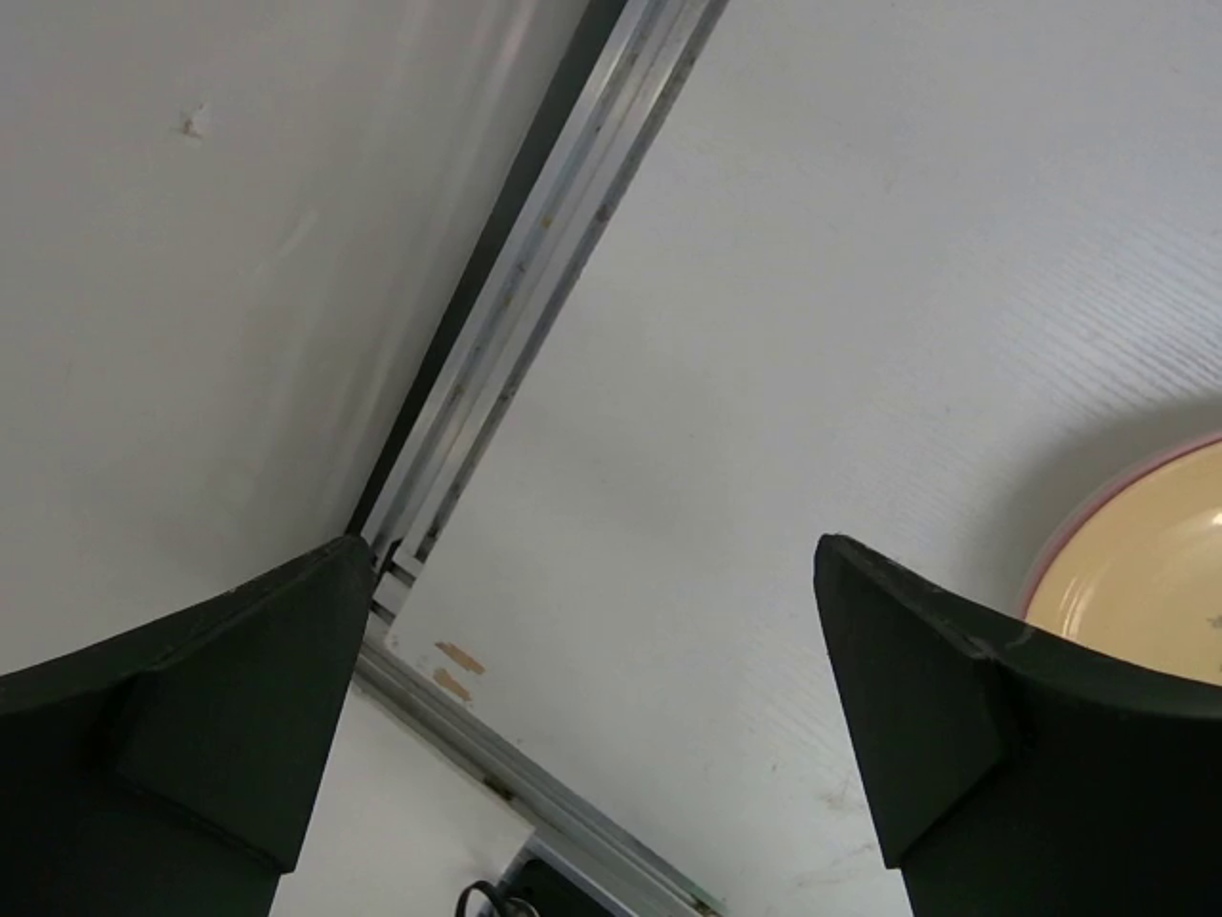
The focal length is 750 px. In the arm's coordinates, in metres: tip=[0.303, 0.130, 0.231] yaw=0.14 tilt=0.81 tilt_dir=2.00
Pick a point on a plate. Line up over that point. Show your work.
Plate: pixel (1127, 581)
Spot straight below the gripper: (736, 450)
Gap right in the image ≈ 0.163 m
Gap up in the image ≈ -0.050 m
Image right, in the arm's axes = (cos(yaw), sin(yaw)) = (cos(0.14), sin(0.14)) = (0.990, 0.140)
Image up, in the arm's axes = (-sin(yaw), cos(yaw)) = (-0.140, 0.990)
Move = gap right × image right + gap up × image up = 0.163 × (0.990, 0.140) + (-0.050) × (-0.140, 0.990) = (0.168, -0.027) m
Target = tip + move = (0.303, 0.130) + (0.168, -0.027) = (0.471, 0.103) m
Length of the move = √(0.168² + (-0.027)²) = 0.170 m
Lined up before the move (within 0.02 m)? 0.170 ≥ 0.02, so no
